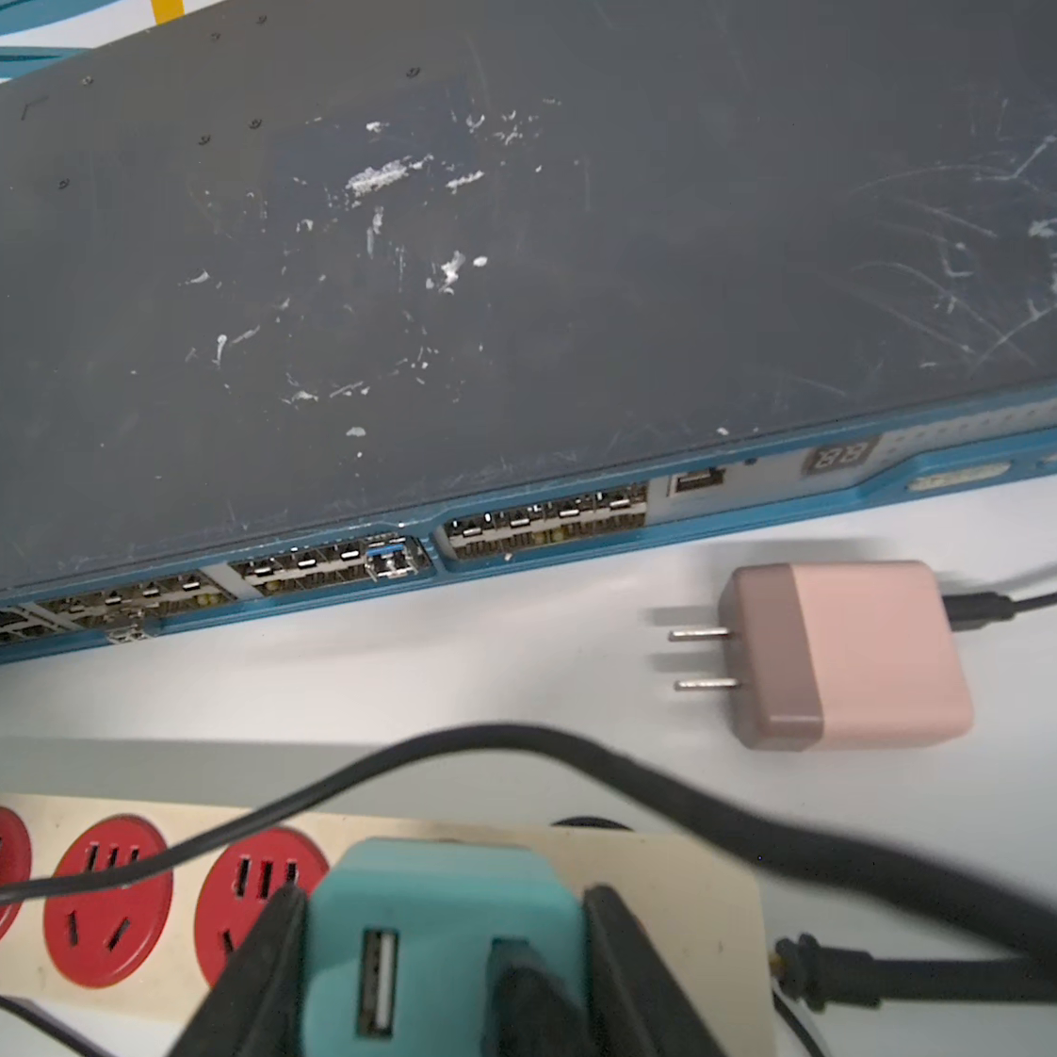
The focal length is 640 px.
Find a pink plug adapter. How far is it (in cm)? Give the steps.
Location: (842, 657)
Edges: (819, 564), (823, 748)
Size in pixels = √((823 - 819)² + (748 - 564)²) = 184 px
Actual size ≈ 4.1 cm
Distance from the camera = focal length · actual size / size in pixels = 640 · 4.1 / 184 = 14.3 cm
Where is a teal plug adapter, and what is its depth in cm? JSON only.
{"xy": [414, 904], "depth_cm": 8.6}
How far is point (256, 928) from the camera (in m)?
0.083
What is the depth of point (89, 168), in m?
0.280
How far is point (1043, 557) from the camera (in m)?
0.172
